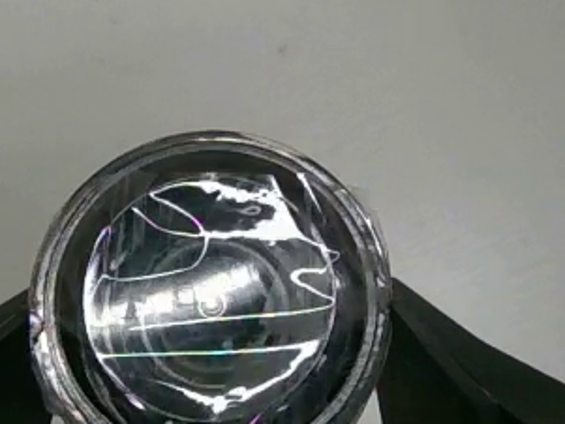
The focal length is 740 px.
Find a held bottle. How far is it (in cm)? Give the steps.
Location: (199, 282)
Opposite edges: (29, 311), (389, 311)
Apparent size = 389 - 29 = 360 px
Physical size: about 6.1 cm
Distance = focal length * physical size / apparent size = 740 * 6.1 / 360 = 12.5 cm
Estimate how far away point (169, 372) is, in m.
0.121
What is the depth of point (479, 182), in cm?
37.3
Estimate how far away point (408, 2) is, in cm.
41.5
